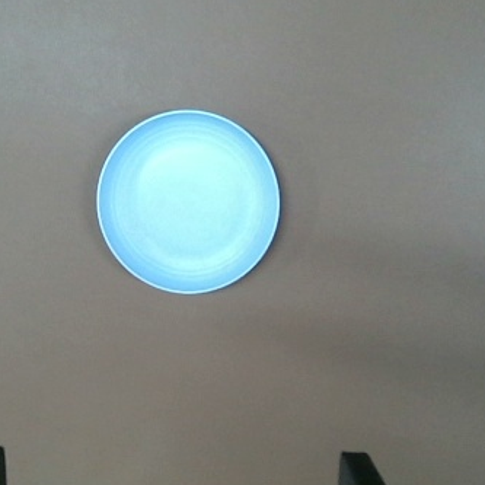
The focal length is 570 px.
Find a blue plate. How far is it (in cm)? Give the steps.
Location: (190, 200)
Edges: (188, 111), (188, 293)
Apparent span = 293 - 111 = 182 px
True span ~ 20.2 cm
Depth = focal length * true span / apparent span = 570 * 20.2 / 182 = 63.3 cm
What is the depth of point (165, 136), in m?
0.618
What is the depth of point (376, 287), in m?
0.650
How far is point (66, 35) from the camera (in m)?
0.613
